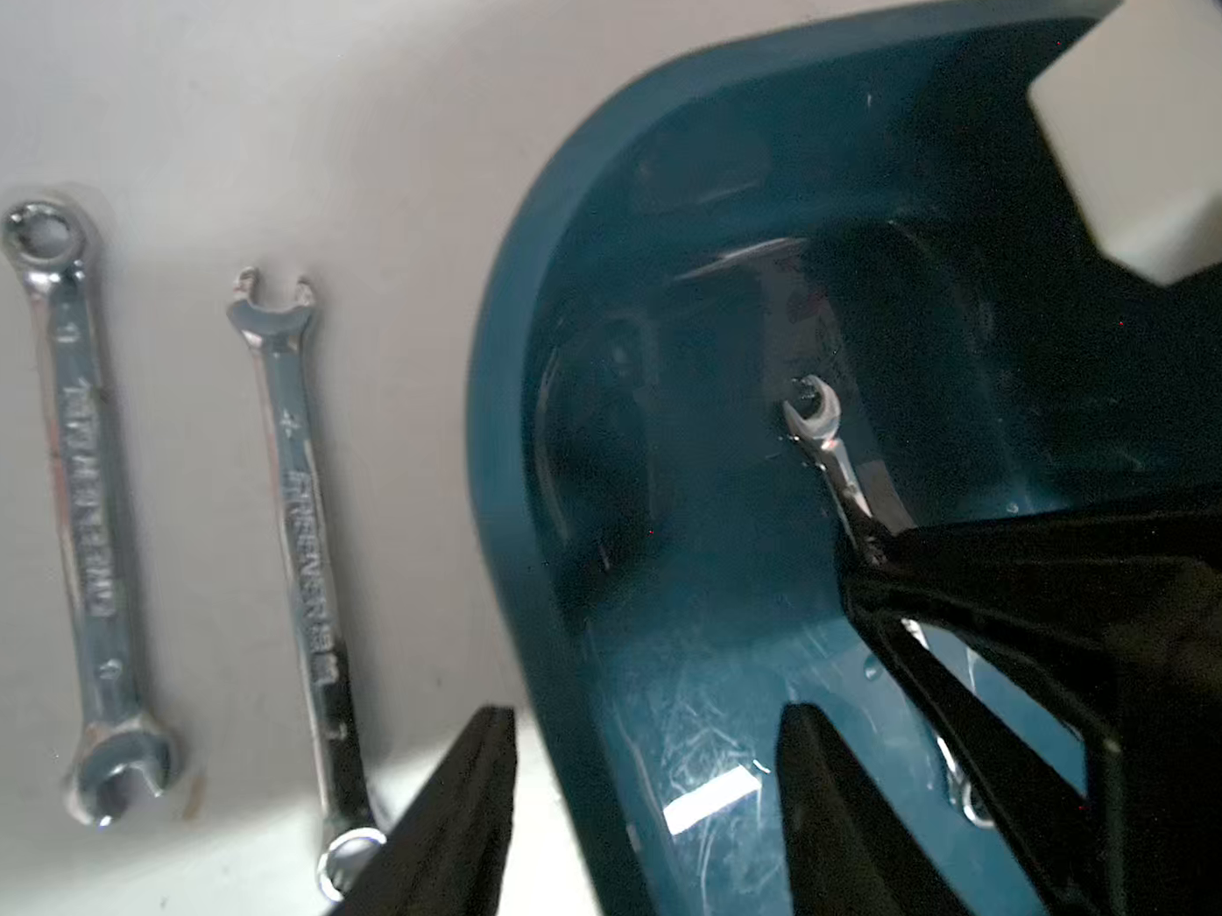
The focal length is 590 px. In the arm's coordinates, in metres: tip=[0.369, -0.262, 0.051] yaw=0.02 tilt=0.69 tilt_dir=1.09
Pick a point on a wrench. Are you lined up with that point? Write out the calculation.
Wrench: at (44, 232)
Spot straight below the gripper: (603, 673)
Gap right in the picture ≈ -0.099 m
Gap up in the picture ≈ 0.078 m
Picture right, in the arm's axes = (cos(yaw), sin(yaw)) = (cos(0.02), sin(0.02)) = (1.000, 0.020)
Picture up, in the arm's axes = (-sin(yaw), cos(yaw)) = (-0.020, 1.000)
Move = gap right × picture right + gap up × picture up = -0.099 × (1.000, 0.020) + 0.078 × (-0.020, 1.000) = (-0.101, 0.076) m
Goal = tip + move = (0.369, -0.262) + (-0.101, 0.076) = (0.268, -0.186) m
Distance to move = √((-0.101)² + 0.076²) = 0.126 m
Lined up (within 0.02 m)? 0.126 ≥ 0.02, so no
